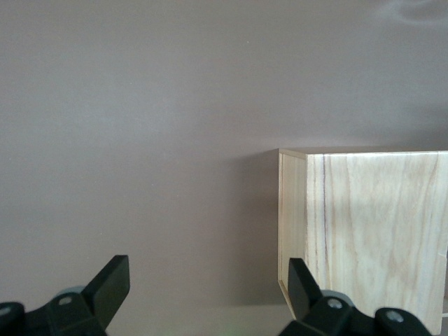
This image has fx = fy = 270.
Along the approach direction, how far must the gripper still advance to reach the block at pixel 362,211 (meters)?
0.300
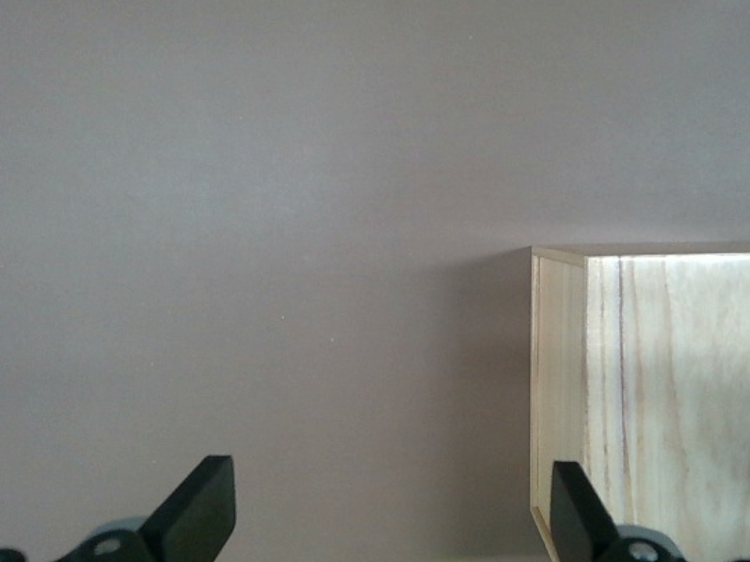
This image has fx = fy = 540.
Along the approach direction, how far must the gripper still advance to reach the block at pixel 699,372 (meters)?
0.305
